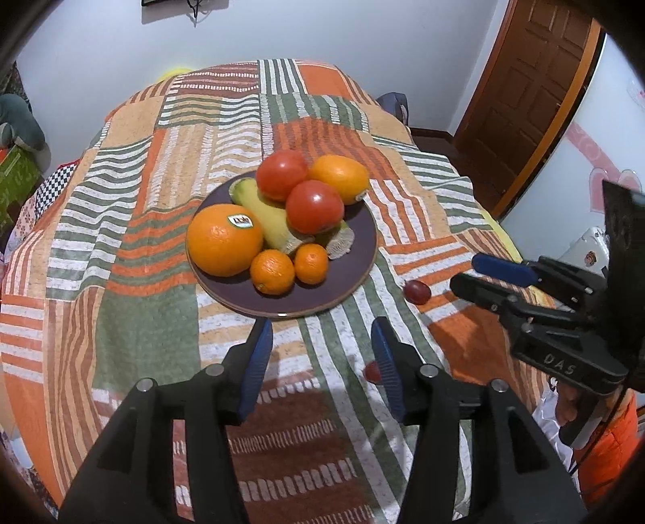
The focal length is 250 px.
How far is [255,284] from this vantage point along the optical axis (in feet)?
0.636

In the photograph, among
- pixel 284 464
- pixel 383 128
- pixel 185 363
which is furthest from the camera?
pixel 383 128

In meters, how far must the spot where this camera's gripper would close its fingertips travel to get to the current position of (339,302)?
0.081

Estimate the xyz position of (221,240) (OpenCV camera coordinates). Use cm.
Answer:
(-7.8, -1.5, 17.8)

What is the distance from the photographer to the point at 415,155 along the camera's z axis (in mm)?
383

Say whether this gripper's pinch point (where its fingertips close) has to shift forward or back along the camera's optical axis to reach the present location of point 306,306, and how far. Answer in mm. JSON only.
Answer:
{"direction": "forward", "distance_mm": 65}

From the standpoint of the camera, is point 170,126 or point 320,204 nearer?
point 320,204

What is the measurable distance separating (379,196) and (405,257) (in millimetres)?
92

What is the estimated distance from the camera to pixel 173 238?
229 millimetres

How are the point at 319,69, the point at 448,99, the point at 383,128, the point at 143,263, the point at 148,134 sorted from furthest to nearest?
the point at 448,99 → the point at 319,69 → the point at 383,128 → the point at 148,134 → the point at 143,263

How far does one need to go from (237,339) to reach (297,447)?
94 millimetres

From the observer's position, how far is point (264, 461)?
12.4 cm

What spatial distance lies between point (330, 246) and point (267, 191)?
0.075 meters

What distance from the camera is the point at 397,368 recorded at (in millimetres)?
81

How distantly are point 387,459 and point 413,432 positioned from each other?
2.7cm

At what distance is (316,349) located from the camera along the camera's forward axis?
18.4cm

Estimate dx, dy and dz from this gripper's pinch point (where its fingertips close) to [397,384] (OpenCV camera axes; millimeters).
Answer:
(26, 9, -53)

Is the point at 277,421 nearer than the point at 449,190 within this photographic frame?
Yes

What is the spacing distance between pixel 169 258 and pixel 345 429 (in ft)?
0.730

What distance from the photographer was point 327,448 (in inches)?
5.28

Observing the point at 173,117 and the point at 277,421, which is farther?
the point at 173,117

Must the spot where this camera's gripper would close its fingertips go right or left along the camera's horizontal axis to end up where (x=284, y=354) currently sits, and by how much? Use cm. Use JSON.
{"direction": "left", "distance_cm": 3.0}

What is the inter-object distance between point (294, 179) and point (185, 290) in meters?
0.139

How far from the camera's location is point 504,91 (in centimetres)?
115.5

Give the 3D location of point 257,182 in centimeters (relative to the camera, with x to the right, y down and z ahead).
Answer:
(-6.0, -7.0, 21.1)

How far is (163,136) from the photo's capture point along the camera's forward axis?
0.307m

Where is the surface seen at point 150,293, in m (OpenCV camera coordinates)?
(-0.168, 0.032, 0.195)
